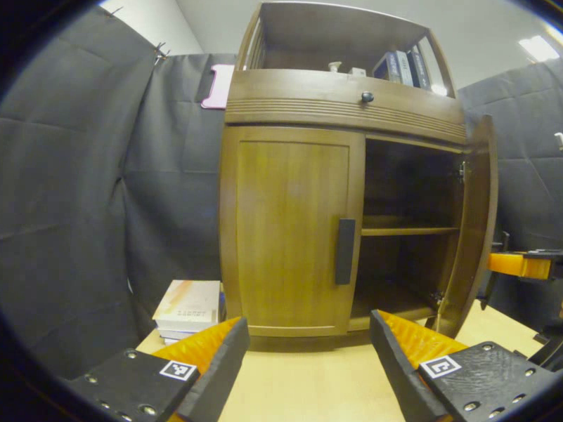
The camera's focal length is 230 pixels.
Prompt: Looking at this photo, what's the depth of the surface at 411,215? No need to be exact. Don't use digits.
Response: seventy centimetres

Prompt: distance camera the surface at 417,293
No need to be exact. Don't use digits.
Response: sixty-one centimetres

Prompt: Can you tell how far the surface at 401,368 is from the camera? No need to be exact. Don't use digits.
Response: seven centimetres

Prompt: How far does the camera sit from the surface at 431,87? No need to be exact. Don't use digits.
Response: fifty centimetres

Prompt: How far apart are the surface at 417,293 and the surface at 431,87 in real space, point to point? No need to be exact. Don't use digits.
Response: seventy-nine centimetres

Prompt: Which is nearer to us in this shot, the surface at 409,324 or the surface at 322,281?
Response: the surface at 409,324

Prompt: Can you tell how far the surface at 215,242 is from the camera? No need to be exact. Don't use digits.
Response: ninety-eight centimetres

